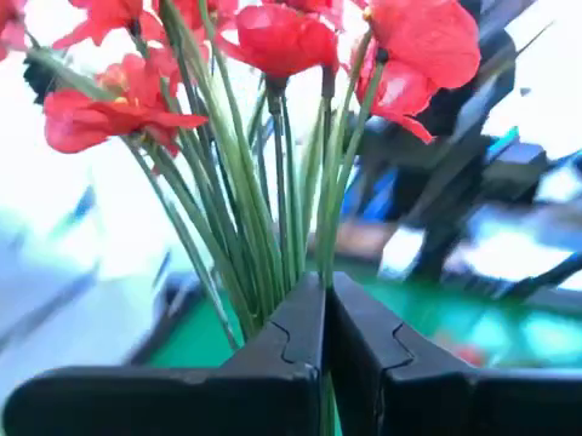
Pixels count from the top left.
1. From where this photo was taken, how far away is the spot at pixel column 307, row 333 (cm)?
7.0 cm.
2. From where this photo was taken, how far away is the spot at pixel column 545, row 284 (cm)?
74.3 cm.
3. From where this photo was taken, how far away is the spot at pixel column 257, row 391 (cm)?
3.6 cm.
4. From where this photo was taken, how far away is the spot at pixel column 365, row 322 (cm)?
7.4 cm.
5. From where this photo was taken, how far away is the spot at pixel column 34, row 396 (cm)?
3.8 cm.
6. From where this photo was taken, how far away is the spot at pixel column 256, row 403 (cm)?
3.6 cm.
